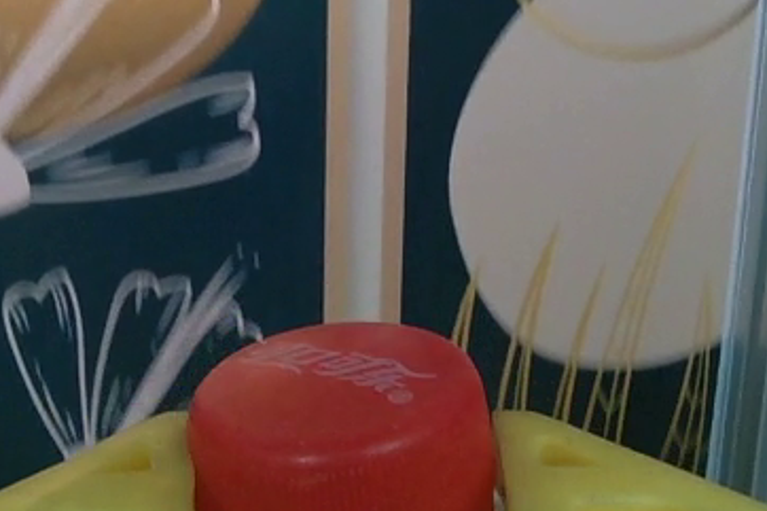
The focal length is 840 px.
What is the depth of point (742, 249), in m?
0.50
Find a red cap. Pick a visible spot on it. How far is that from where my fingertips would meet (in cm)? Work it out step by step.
Where the fingertips would meet: at (348, 466), depth ≈ 9.3 cm
Red cap: at (342, 446), depth ≈ 7.2 cm
Forward = object depth - fingertip depth = 7.2 - 9.3 = -2.1 cm
Right of the fingertips ≈ -0.1 cm
Down from the fingertips ≈ -0.9 cm
Straight-line distance = sqrt(forward^2 + right^2 + down^2) = sqrt((-2.1)^2 + (-0.1)^2 + (-0.9)^2) = 2.3 cm
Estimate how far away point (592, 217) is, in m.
0.47
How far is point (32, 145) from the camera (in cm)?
38.9
